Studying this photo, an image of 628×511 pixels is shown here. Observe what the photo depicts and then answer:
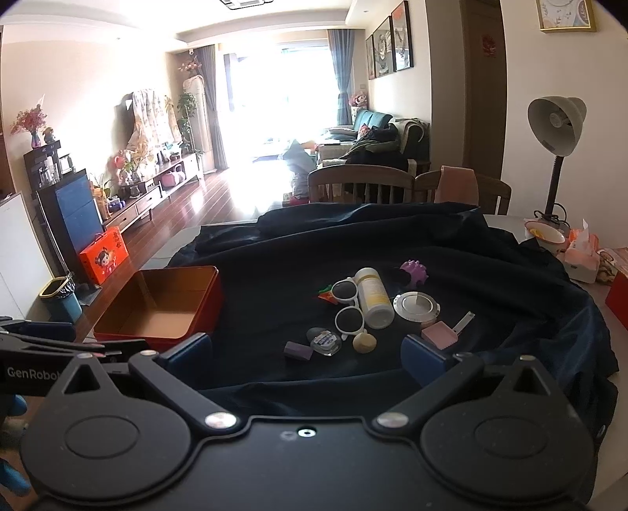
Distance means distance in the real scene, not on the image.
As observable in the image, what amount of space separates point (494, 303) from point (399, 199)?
86.9 centimetres

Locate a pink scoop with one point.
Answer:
(441,334)

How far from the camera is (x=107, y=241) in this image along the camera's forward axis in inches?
80.10

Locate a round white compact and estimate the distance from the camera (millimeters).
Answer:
[416, 306], 421 millimeters

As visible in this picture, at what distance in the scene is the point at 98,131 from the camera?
87.16 inches

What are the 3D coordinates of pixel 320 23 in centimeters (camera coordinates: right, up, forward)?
(17.3, 350.5, 309.1)

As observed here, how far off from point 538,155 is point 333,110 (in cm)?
419.2

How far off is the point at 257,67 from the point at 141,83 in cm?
203.4

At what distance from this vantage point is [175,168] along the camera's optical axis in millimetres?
3635

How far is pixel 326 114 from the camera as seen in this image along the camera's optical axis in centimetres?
440.2

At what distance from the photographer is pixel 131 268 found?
2.147 metres

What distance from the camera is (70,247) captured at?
66.98 inches

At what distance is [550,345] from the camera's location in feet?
0.996

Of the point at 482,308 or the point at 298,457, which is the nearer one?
the point at 298,457

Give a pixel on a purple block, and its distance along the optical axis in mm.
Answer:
(298,350), 382 mm

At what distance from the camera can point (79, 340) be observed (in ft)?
4.614

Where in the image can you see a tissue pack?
(581, 251)

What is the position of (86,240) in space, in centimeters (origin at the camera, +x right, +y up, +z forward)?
(-181.3, 23.6, 187.7)

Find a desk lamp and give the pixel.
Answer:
(555, 133)

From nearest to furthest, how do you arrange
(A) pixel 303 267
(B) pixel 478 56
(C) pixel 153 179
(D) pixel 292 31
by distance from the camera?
1. (A) pixel 303 267
2. (B) pixel 478 56
3. (C) pixel 153 179
4. (D) pixel 292 31

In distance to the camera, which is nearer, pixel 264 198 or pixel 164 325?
pixel 164 325

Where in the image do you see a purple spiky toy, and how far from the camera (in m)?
(414, 271), 0.469 m

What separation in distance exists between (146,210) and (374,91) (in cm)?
344.3
